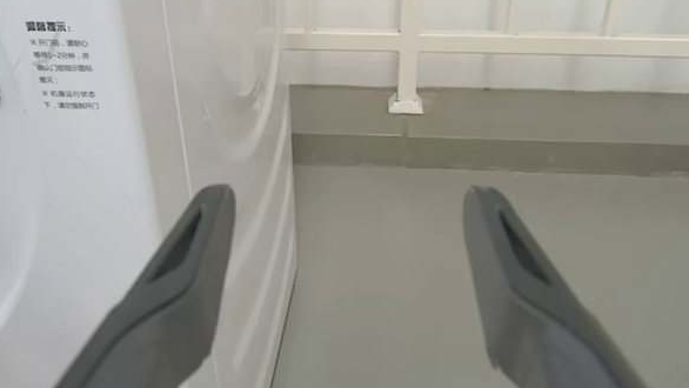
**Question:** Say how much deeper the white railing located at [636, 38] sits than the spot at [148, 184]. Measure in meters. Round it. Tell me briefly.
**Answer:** 0.9 meters, approximately.

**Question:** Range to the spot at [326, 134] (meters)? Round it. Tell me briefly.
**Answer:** Somewhere near 1.2 meters.

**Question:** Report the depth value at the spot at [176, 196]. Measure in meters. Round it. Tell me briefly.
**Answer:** Depth: 0.4 meters.

